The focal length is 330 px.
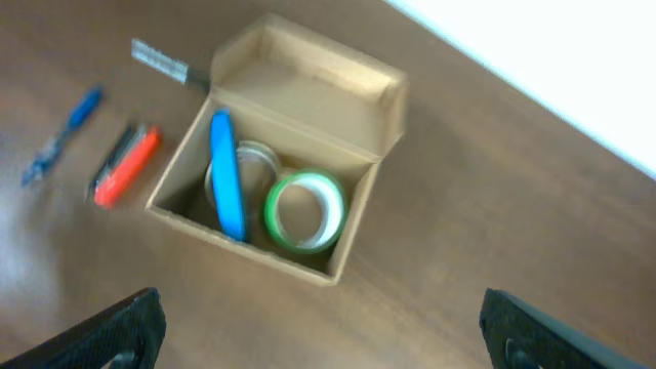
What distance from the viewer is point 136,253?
0.384 m

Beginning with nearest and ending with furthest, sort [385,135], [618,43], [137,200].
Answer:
1. [385,135]
2. [137,200]
3. [618,43]

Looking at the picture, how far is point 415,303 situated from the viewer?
16.51 inches

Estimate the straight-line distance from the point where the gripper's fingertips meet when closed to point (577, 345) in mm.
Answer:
58

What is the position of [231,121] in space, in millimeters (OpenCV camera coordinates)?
(-106, -70, 376)

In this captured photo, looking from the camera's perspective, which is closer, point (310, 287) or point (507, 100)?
point (310, 287)

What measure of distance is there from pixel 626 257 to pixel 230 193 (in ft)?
1.877

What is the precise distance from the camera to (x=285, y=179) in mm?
360

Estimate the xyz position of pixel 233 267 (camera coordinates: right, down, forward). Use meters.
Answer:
(-0.110, 0.100, 0.397)

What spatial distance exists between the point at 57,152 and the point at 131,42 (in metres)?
0.178

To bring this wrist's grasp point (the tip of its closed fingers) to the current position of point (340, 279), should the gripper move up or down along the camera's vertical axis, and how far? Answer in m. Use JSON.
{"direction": "down", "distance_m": 0.085}

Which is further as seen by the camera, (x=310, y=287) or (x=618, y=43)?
(x=618, y=43)

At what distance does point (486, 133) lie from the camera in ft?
1.674

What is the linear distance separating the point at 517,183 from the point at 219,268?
0.435 m

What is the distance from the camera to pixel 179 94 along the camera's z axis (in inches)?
17.65

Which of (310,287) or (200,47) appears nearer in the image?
(310,287)

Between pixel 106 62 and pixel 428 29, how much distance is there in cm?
49.0

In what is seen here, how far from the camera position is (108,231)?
38.6 centimetres

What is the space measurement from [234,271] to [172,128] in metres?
0.202

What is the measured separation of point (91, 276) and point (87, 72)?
0.266 meters

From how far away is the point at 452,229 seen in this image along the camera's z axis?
45.6 cm

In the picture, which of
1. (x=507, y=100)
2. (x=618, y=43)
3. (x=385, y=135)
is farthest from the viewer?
(x=507, y=100)

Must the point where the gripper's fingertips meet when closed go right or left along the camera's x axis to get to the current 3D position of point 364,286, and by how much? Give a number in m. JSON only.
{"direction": "right", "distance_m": 0.049}

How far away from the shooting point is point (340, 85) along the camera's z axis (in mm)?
442

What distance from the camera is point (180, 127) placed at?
0.435 m

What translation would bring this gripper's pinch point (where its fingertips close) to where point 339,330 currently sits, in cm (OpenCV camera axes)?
(1.8, 14.1, 30.1)

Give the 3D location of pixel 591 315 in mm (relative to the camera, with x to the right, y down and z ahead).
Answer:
(367, 182, 453)
